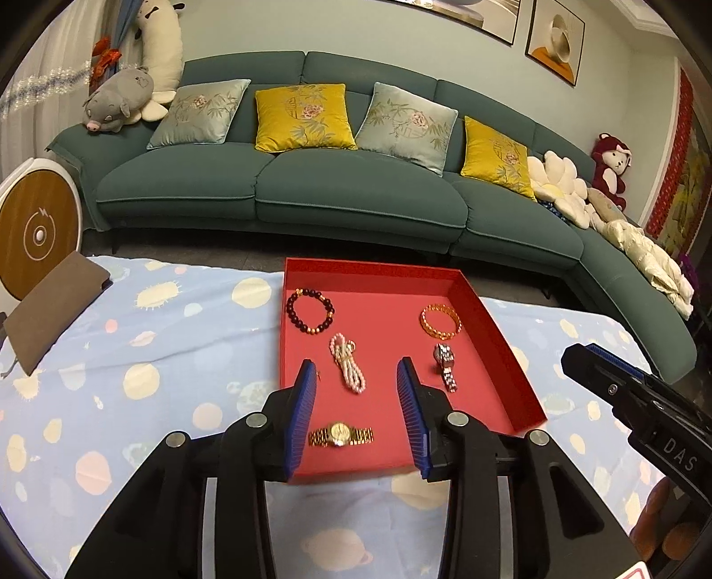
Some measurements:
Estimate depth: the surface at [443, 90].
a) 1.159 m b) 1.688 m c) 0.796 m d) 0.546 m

a) 1.159 m

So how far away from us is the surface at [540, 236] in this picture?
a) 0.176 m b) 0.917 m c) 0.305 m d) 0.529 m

b) 0.917 m

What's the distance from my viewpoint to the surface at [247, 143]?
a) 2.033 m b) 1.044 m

b) 1.044 m

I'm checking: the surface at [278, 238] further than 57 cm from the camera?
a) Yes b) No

a) Yes

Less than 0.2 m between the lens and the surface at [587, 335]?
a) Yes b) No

b) No

